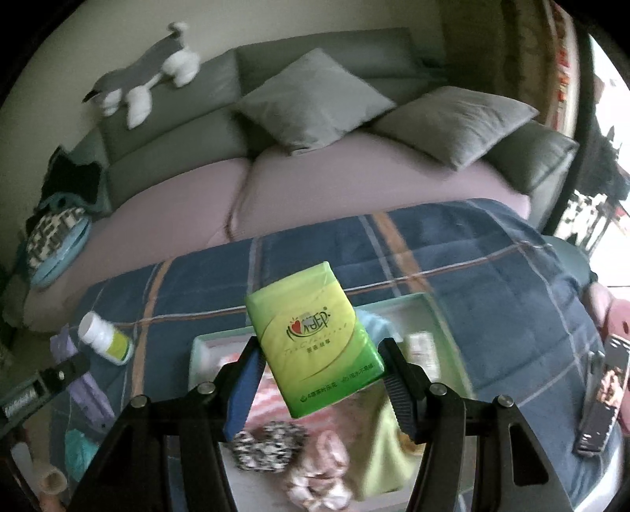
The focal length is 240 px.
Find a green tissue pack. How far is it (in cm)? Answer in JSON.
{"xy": [315, 339], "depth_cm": 10.1}
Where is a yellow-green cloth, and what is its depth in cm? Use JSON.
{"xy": [378, 453], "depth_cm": 17.3}
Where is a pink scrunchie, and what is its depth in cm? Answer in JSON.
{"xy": [319, 469], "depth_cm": 16.7}
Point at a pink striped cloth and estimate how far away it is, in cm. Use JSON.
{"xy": [268, 402], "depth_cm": 21.3}
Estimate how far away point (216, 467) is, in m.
0.043
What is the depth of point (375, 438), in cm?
17.7
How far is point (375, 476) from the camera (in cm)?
16.8
